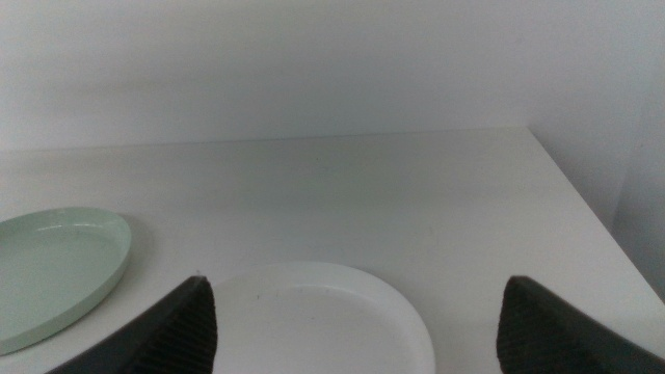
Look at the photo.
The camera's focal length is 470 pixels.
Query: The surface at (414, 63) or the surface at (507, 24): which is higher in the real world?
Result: surface at (507, 24)
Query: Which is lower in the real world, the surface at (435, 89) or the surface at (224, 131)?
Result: surface at (224, 131)
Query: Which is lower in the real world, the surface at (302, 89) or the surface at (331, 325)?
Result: surface at (331, 325)
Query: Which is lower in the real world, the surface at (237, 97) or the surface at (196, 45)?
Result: surface at (237, 97)
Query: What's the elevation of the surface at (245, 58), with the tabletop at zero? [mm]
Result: 116
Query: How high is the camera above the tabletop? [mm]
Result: 252
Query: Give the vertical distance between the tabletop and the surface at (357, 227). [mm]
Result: 0
